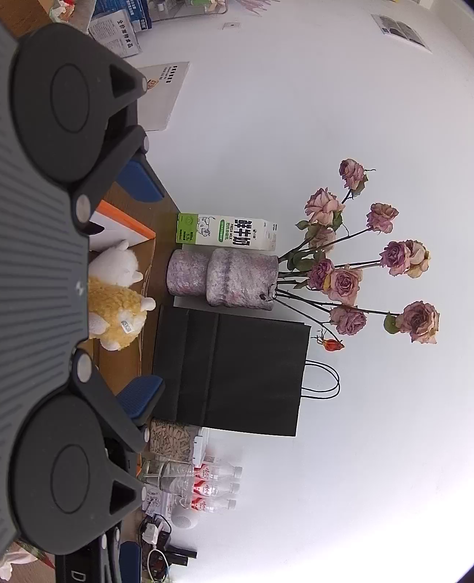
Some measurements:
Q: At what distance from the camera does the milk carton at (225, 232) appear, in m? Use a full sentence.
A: The milk carton at (225, 232) sits 0.617 meters from the camera.
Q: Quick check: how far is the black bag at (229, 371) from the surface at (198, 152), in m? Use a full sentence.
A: Going straight from the black bag at (229, 371) to the surface at (198, 152) covers 0.637 meters.
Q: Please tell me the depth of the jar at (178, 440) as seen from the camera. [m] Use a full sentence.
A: Seen from the camera, the jar at (178, 440) lies at a depth of 0.544 meters.
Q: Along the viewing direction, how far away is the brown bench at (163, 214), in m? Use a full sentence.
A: Along the camera's viewing axis, the brown bench at (163, 214) is 0.539 meters out.
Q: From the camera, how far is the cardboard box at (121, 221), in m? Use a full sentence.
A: The z-distance from the camera to the cardboard box at (121, 221) is 0.243 meters.
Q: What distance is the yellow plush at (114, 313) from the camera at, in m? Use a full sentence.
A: The yellow plush at (114, 313) is at a depth of 0.214 meters.
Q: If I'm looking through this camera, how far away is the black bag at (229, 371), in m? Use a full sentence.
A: The distance between the lens and the black bag at (229, 371) is 0.560 meters.
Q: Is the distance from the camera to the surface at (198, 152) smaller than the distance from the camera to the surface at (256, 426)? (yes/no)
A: no
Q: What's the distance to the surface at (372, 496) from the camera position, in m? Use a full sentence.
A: Measured from the camera, the surface at (372, 496) is 0.573 meters away.
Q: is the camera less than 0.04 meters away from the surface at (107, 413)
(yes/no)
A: no
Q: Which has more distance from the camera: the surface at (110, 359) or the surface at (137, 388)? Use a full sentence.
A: Of the surface at (137, 388) and the surface at (110, 359), the one with the larger depth is the surface at (110, 359).
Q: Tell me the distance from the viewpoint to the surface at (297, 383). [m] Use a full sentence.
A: The surface at (297, 383) sits 0.557 meters from the camera.
